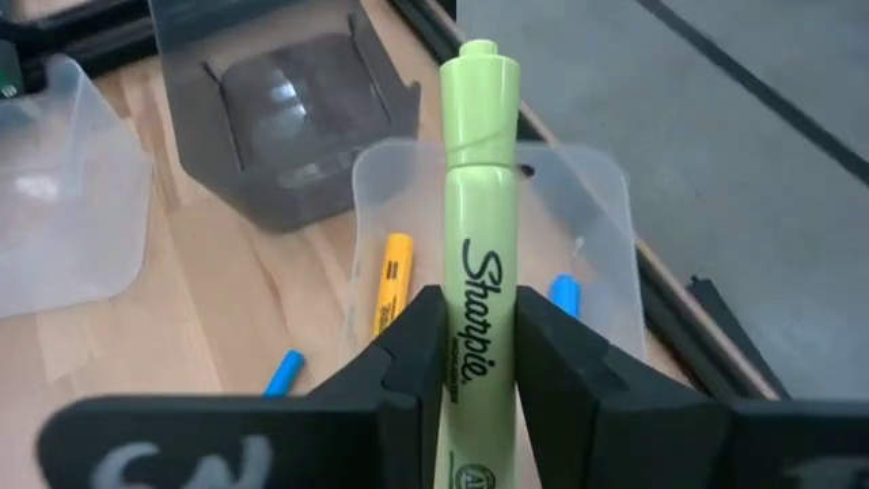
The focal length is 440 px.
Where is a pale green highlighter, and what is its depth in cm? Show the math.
Location: (478, 231)
Edge pixels: (444, 264), (518, 265)
Size in the image = √((518 - 444)² + (265 - 264)²) = 74 px
Actual size ≈ 1.6 cm
Distance = focal length × actual size / size in the image = 440 × 1.6 / 74 = 9.5 cm
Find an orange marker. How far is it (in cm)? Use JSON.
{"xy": [391, 277], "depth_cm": 27.0}
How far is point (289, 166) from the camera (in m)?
0.24
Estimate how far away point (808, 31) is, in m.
1.54
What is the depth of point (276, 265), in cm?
29.9
